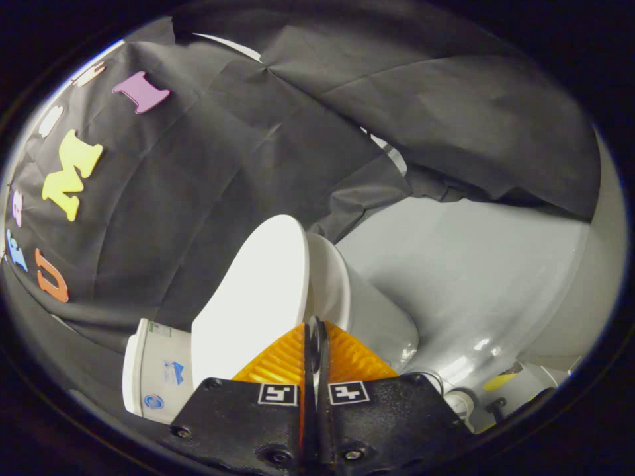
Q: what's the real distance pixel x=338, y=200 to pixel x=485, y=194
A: 0.666 metres.
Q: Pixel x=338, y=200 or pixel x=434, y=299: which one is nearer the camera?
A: Pixel x=434, y=299.
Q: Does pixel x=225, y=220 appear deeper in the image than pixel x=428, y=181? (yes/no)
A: Yes.
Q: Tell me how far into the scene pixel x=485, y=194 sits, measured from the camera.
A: 0.473 metres.
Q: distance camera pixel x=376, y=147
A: 0.793 metres.
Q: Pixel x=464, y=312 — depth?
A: 0.421 metres.
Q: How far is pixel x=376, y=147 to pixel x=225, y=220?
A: 0.750 metres.
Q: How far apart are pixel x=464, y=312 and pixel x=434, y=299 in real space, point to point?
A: 0.107 metres.
